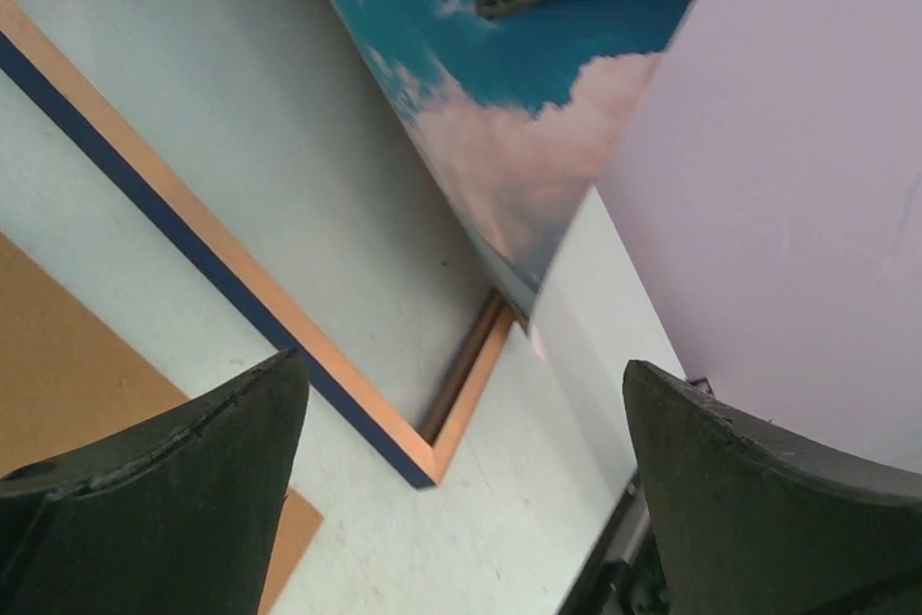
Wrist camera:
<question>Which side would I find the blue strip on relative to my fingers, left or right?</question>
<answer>Left</answer>
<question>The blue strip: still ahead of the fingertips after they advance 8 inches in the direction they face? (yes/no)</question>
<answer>No</answer>
